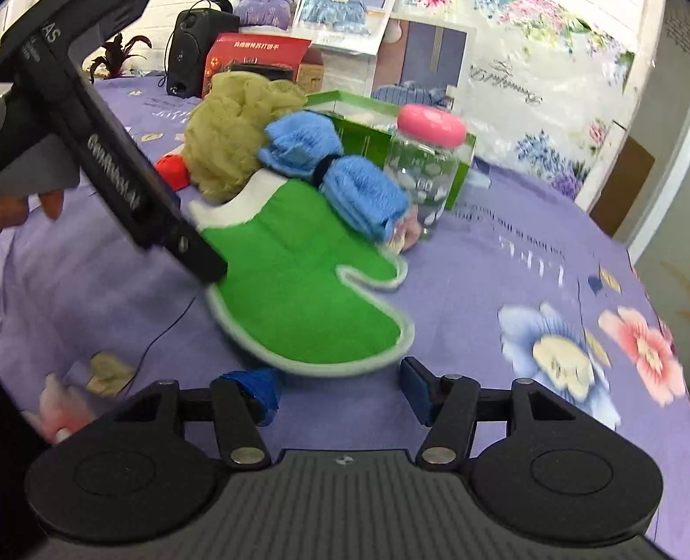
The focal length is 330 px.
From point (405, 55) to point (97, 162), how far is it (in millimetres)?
629

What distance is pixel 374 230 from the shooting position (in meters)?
0.241

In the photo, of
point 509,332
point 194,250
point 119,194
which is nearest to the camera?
point 119,194

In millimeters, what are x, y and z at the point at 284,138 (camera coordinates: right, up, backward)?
(-49, 113, -241)

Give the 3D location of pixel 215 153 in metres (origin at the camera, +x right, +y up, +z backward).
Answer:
(-0.108, 0.105, -0.242)

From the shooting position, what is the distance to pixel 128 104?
0.501 meters

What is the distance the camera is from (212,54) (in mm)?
532

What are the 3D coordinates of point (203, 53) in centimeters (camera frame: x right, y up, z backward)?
(-30.9, 49.6, -53.7)

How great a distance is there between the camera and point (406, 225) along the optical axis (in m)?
0.285

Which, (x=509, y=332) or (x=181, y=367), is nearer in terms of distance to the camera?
(x=181, y=367)

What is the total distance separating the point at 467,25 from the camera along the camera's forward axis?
1.451ft

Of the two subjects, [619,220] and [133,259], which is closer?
[133,259]

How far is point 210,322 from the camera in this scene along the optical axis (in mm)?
175

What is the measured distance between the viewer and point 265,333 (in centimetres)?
14.9

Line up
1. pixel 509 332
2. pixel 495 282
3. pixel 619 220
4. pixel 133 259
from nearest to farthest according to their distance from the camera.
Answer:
pixel 133 259 < pixel 509 332 < pixel 495 282 < pixel 619 220

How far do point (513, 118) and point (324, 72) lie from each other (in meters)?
0.410

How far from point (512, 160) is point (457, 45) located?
0.248 metres

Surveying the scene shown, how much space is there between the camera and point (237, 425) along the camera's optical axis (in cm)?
6.7

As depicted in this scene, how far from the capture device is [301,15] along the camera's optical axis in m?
0.535

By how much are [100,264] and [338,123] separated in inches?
12.74

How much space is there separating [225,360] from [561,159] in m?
0.660

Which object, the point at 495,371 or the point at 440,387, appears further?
the point at 495,371

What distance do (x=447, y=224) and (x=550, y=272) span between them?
0.473 ft
